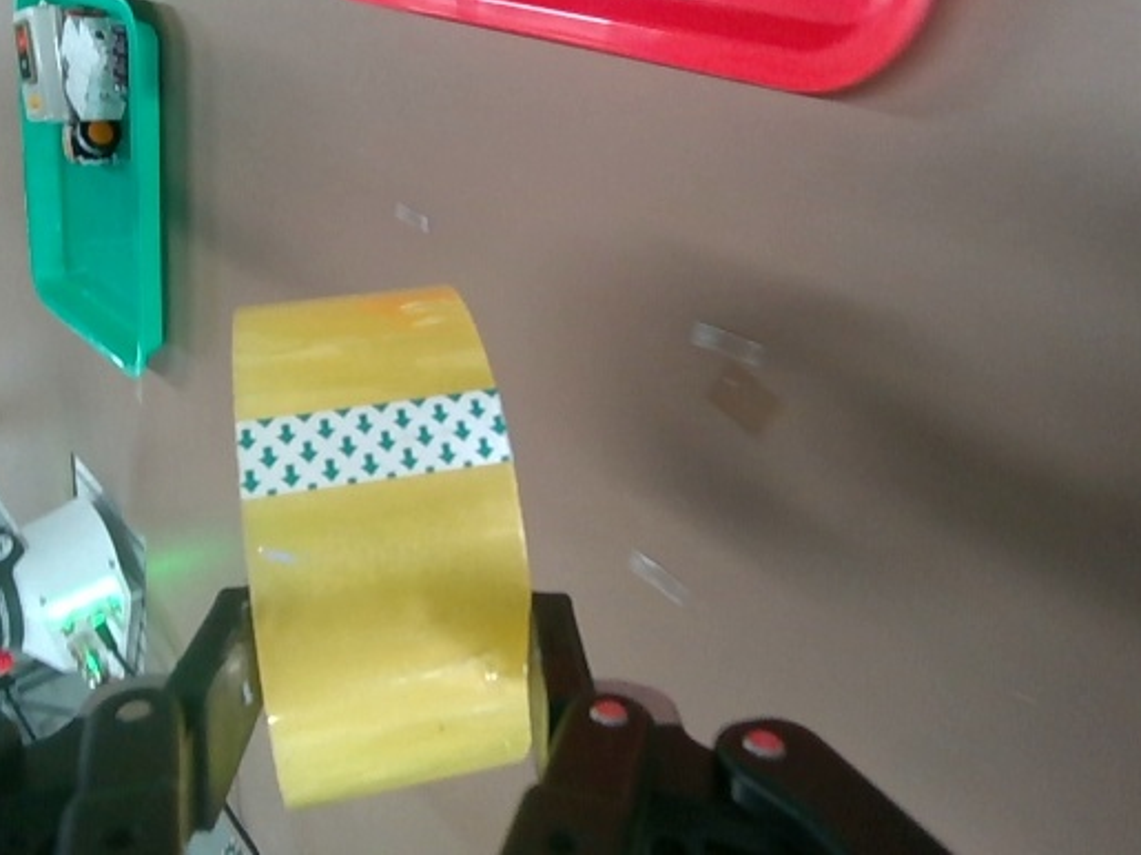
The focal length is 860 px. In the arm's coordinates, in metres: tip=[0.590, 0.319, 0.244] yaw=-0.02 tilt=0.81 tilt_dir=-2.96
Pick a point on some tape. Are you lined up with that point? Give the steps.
Tape: pixel (382, 526)
Going straight down, the gripper lands at: (445, 613)
Offset right in the picture: about -0.013 m
Offset up in the picture: about 0.016 m
Picture right, in the arm's axes = (cos(yaw), sin(yaw)) = (cos(-0.02), sin(-0.02)) = (1.000, -0.020)
Picture up, in the arm's axes = (-sin(yaw), cos(yaw)) = (0.020, 1.000)
Move = offset right * picture right + offset up * picture up = -0.013 * (1.000, -0.020) + 0.016 * (0.020, 1.000) = (-0.013, 0.016) m
Goal = tip + move = (0.590, 0.319) + (-0.013, 0.016) = (0.577, 0.335) m
Distance to move = sqrt((-0.013)^2 + 0.016^2) = 0.021 m
Lined up (within 0.02 m)? 0.021 >= 0.02, so no
